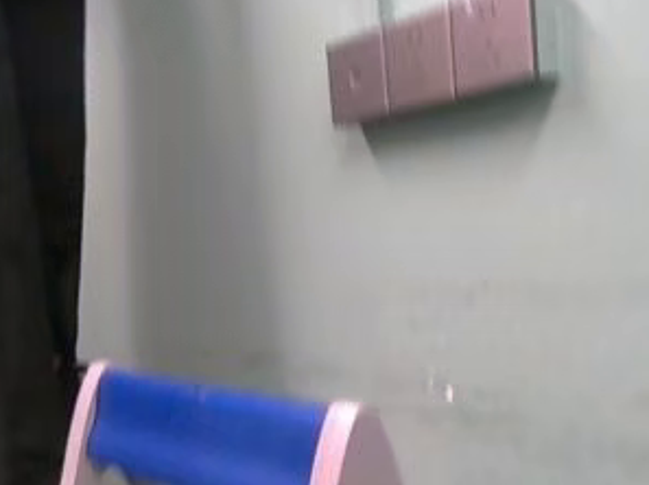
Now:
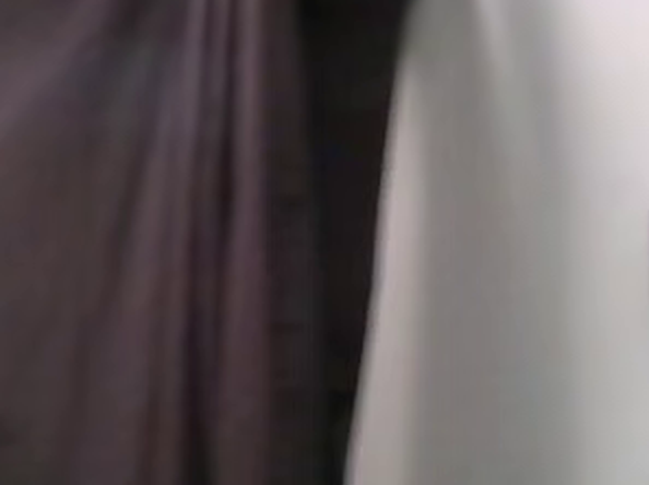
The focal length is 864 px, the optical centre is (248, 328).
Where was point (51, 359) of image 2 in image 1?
out of view
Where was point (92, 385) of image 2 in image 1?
out of view
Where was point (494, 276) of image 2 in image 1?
[196, 122]
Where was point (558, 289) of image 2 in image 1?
[252, 130]
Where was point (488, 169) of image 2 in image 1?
[182, 18]
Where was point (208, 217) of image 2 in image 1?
out of view
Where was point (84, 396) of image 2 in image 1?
out of view
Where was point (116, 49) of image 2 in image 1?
out of view
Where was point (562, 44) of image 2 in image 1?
out of view
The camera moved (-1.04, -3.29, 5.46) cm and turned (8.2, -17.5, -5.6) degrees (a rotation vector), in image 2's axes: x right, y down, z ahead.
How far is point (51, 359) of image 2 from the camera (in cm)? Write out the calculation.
Match in image 1: out of view, so can't triangulate
Depth by eye: about 126.2 cm
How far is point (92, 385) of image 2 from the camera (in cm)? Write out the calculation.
Match in image 1: out of view, so can't triangulate
Depth by eye: about 126.3 cm
